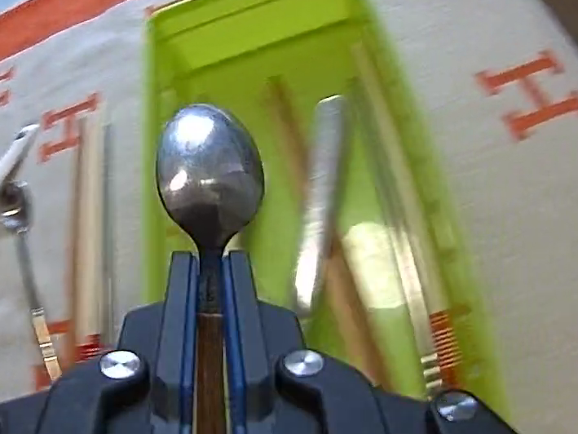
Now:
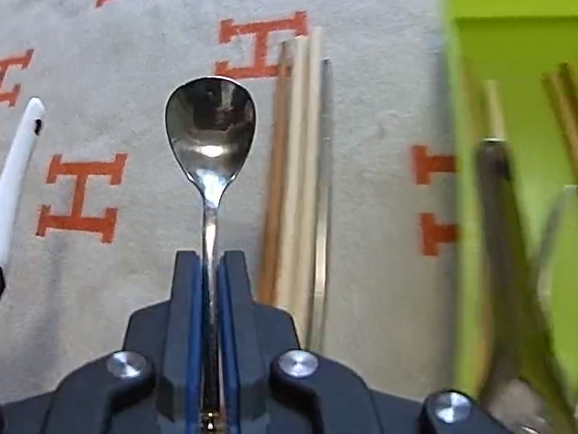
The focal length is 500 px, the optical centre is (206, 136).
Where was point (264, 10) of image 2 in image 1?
[72, 97]
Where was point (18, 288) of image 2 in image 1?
out of view
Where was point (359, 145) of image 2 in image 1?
[130, 178]
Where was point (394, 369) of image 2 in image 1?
hidden
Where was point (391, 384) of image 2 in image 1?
hidden
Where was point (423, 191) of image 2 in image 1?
hidden
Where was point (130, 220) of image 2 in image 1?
out of view
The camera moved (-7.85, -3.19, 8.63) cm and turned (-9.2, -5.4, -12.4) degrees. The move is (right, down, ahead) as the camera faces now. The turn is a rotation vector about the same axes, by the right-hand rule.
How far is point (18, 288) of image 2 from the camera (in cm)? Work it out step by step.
Same point in image 1: out of view, so can't triangulate
Depth ≈ 22.1 cm
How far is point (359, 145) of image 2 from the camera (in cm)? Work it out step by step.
Same point in image 1: (130, 178)
Lens distortion: small
Corrected for the turn = (130, 178) rotated by (9.2, 5.4, 12.4) degrees = (179, 86)
Shift in x = 179 - 359 = -180 px
Pixels from centre = 179 - 206 = -27 px
Depth = (focal length * move right - pixels from centre * move ahead) / shift = (500 * (-7.85) - (-27) * 8.63) / (-180) = (-3925 - (-233.01)) / (-180) = -3691.99 / (-180) = 20.5 cm
